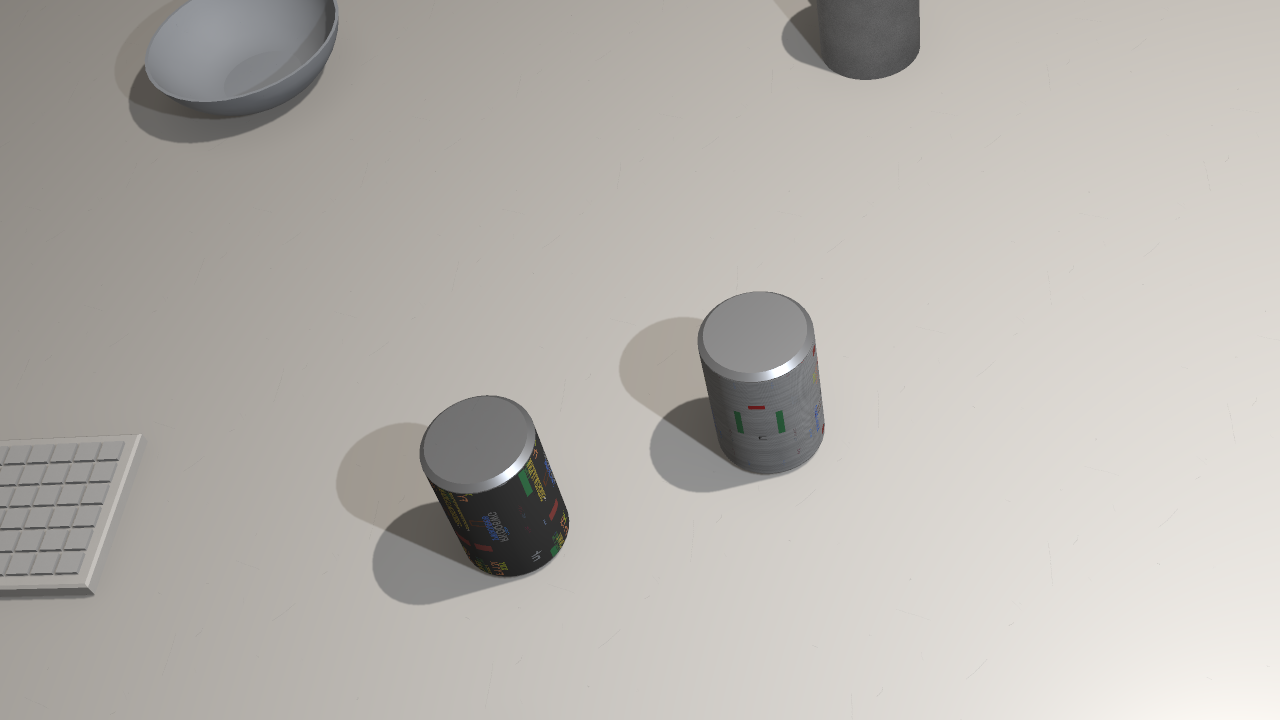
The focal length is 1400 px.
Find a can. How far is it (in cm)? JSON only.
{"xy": [495, 485], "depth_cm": 84.4}
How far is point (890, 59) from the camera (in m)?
1.16
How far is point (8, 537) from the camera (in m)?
1.00
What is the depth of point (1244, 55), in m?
1.11
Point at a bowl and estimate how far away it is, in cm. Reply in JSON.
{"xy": [241, 52], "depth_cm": 133.6}
